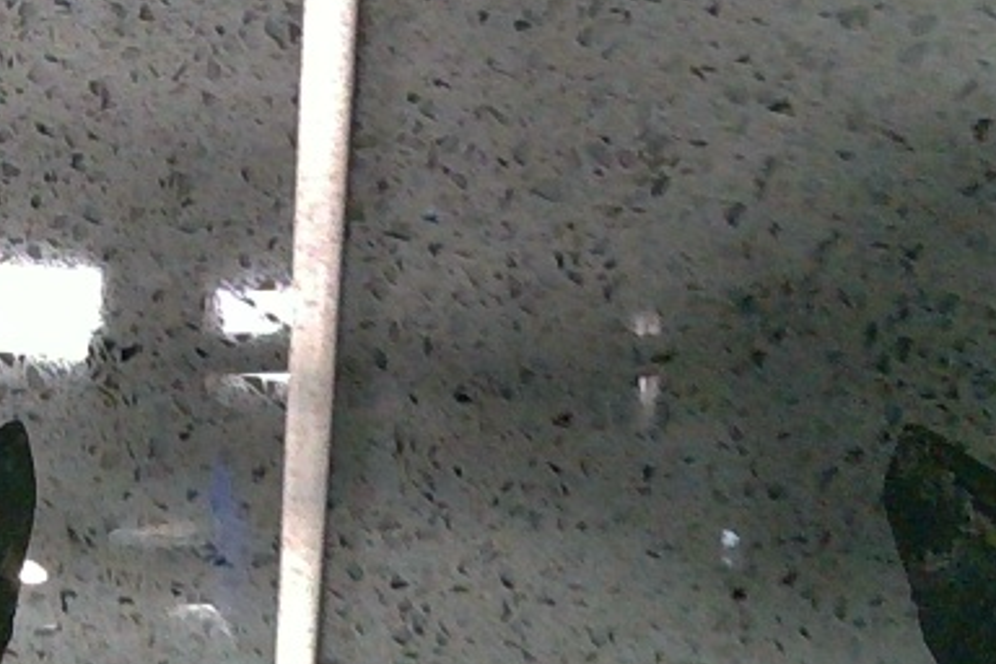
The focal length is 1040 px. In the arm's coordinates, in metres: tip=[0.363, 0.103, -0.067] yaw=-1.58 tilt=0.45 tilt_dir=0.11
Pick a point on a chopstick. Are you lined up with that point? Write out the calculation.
Chopstick: at (325, 182)
Where the gripper would land: (430, 369)
Offset right in the image ≈ -0.014 m
Offset up in the image ≈ 0.024 m
Image right, in the arm's axes = (cos(yaw), sin(yaw)) = (cos(-1.58), sin(-1.58)) = (-0.009, -1.000)
Image up, in the arm's axes = (-sin(yaw), cos(yaw)) = (1.000, -0.009)
Move = offset right * image right + offset up * image up = -0.014 * (-0.009, -1.000) + 0.024 * (1.000, -0.009) = (0.024, 0.014) m
New position = tip + move = (0.363, 0.103) + (0.024, 0.014) = (0.387, 0.117) m
Distance to move = sqrt(0.024^2 + 0.014^2) = 0.028 m
Lined up (within 0.02 m)? 0.028 >= 0.02, so no
